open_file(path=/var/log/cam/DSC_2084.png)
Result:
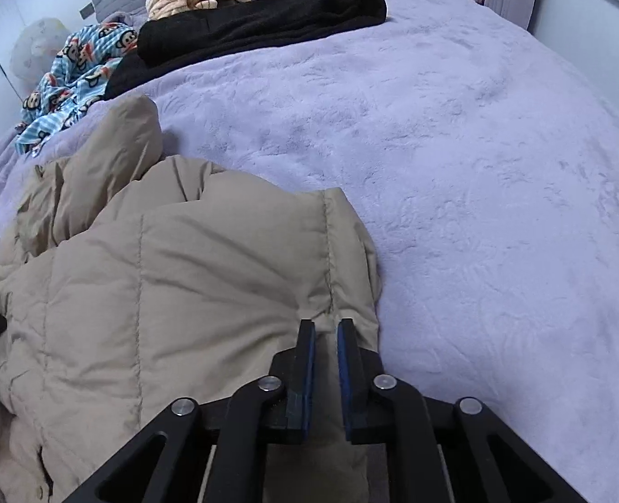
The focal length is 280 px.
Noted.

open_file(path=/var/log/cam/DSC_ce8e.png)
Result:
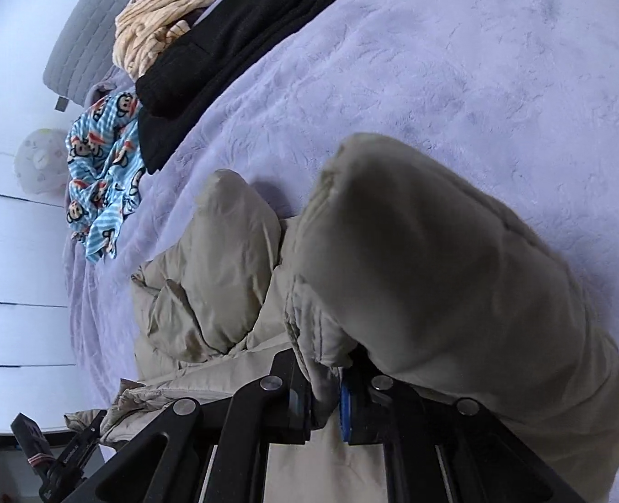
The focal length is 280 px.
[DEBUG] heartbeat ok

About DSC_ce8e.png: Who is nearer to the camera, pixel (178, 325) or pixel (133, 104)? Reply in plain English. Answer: Pixel (178, 325) is closest.
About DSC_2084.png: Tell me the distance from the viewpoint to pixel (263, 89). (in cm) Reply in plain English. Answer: 25.6 centimeters from the camera.
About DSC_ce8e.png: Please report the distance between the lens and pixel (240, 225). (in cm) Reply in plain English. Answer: Depth: 18.6 centimeters.
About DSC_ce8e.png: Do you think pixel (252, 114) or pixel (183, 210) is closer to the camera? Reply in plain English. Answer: Pixel (252, 114) is closer to the camera.
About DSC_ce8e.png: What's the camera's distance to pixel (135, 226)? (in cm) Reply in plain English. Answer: It's 41.0 centimeters away.
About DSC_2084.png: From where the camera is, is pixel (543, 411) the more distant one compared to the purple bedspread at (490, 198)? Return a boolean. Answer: False
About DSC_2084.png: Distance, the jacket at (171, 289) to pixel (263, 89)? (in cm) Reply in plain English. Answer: About 23.1 centimeters.
